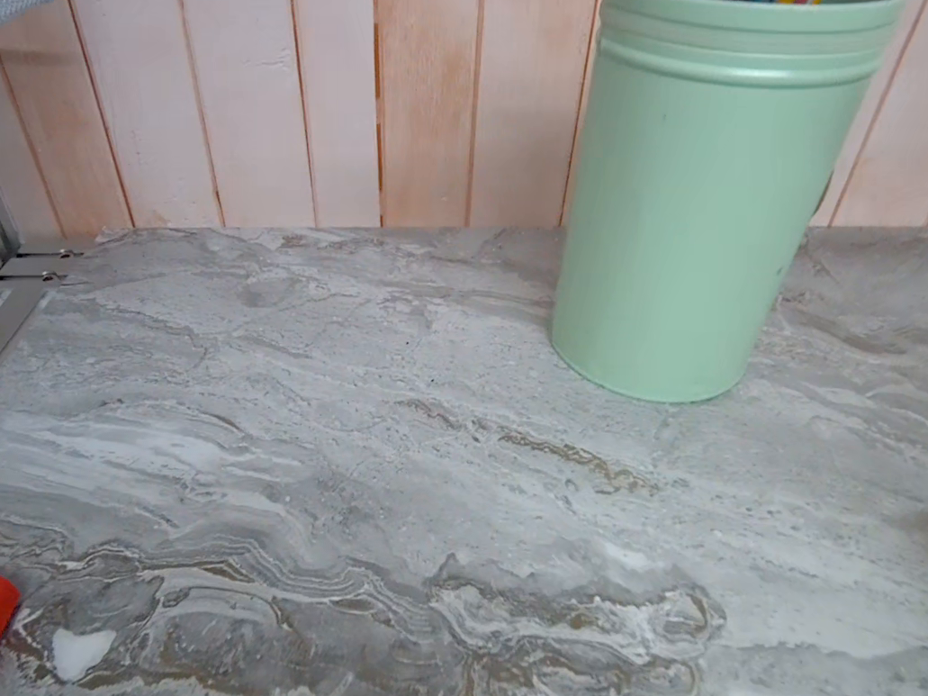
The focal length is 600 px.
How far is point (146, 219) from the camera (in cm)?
42.0
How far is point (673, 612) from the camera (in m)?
0.217
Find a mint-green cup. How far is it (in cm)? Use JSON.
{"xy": [727, 85], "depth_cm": 20.4}
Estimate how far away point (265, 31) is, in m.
0.361
